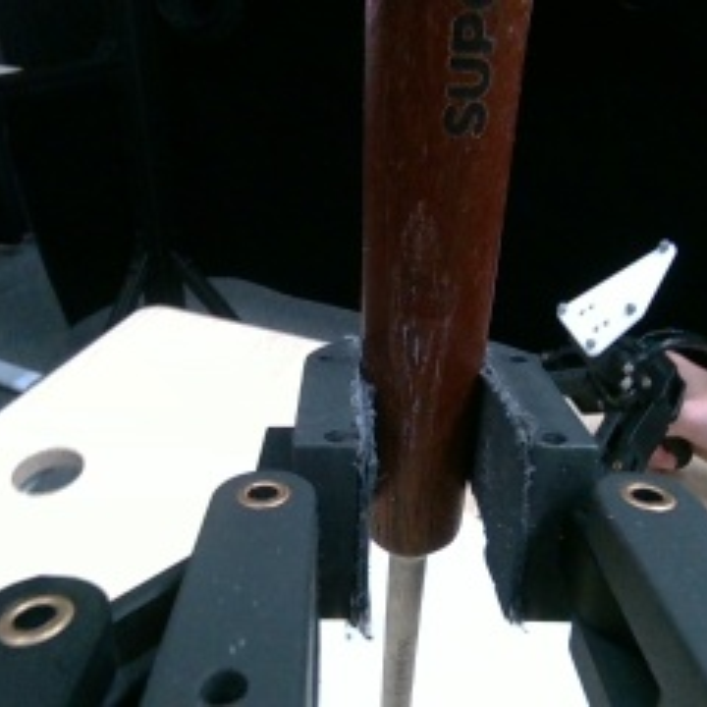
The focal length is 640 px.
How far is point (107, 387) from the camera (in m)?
0.570
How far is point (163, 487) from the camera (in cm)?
46.8
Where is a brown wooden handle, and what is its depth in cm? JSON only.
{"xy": [443, 60], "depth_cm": 7.1}
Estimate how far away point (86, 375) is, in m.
0.582
